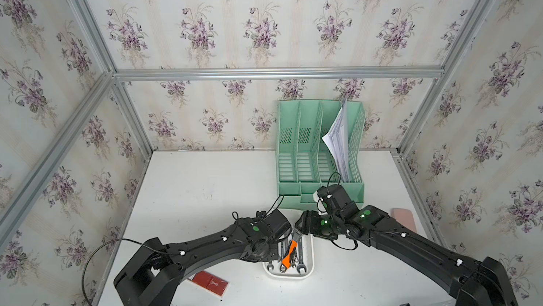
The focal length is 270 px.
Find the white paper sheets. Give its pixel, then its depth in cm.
(336, 136), 90.9 cm
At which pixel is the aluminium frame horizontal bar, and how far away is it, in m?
(162, 71), 0.974 m
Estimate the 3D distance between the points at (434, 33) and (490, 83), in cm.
24.4
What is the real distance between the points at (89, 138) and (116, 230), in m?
0.36
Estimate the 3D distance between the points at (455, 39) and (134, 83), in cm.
114.9
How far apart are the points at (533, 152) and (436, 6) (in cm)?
51.7
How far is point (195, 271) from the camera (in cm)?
49.1
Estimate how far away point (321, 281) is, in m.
0.86
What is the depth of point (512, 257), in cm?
74.0
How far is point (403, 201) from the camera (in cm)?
107.6
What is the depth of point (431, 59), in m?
0.96
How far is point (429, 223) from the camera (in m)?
1.04
